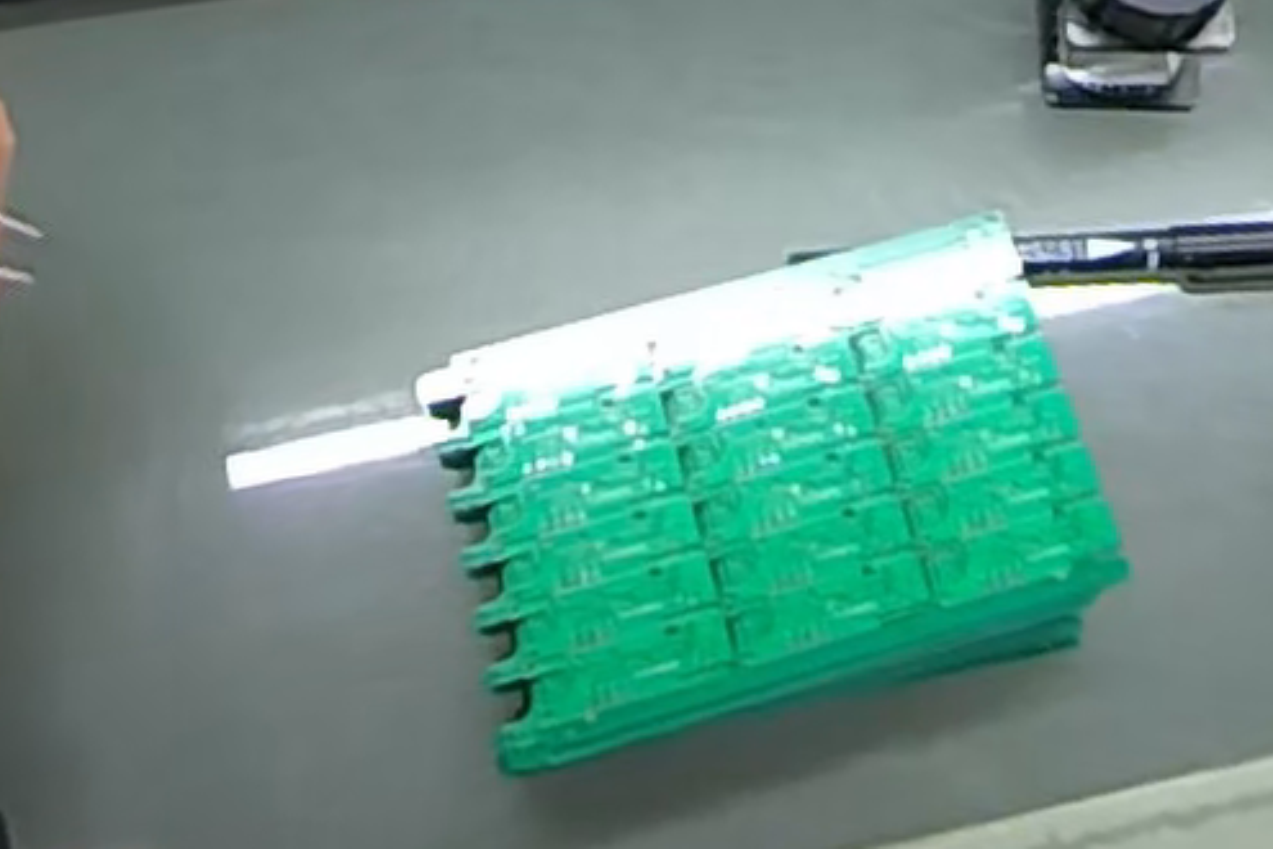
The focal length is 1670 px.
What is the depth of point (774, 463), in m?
0.36
